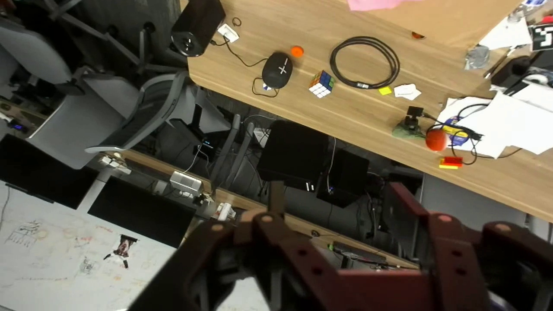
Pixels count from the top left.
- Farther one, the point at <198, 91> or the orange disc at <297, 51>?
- The point at <198, 91>
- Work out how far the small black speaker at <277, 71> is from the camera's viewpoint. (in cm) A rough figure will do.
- About 103cm
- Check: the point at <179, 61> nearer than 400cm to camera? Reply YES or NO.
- YES
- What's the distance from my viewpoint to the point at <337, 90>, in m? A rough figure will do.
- About 1.16m
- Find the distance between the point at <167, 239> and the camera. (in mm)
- About 2800mm
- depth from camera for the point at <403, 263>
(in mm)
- About 2803mm
